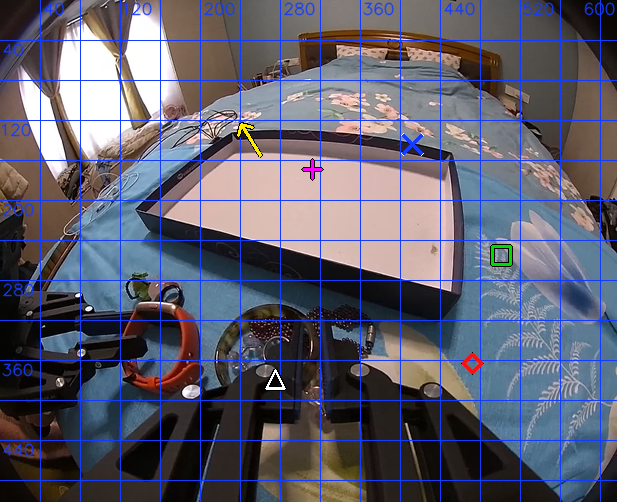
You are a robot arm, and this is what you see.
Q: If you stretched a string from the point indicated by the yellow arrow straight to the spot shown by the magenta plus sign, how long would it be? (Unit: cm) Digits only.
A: 68.2
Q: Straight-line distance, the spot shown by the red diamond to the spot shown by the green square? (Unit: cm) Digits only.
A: 10.0
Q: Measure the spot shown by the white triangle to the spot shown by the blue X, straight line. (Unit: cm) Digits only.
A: 25.7
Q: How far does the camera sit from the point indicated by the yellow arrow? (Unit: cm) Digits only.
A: 73.0
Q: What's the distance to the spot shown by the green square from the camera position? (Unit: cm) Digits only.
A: 14.9
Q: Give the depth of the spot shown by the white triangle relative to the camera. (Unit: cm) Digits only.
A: 7.4
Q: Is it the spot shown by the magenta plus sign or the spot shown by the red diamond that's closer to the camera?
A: spot shown by the red diamond
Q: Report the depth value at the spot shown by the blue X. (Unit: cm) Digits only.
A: 21.8
